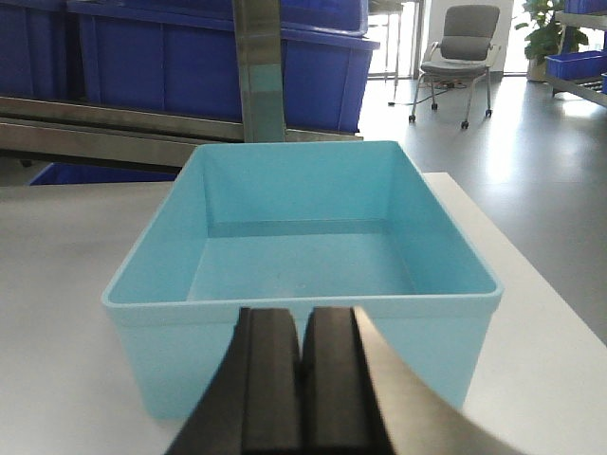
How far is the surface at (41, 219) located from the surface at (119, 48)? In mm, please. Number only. 297
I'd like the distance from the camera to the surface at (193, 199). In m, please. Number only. 0.505
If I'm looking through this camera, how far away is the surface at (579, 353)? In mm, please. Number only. 383
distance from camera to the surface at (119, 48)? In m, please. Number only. 0.737
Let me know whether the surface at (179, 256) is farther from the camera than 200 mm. Yes
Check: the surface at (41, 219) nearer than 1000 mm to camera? Yes
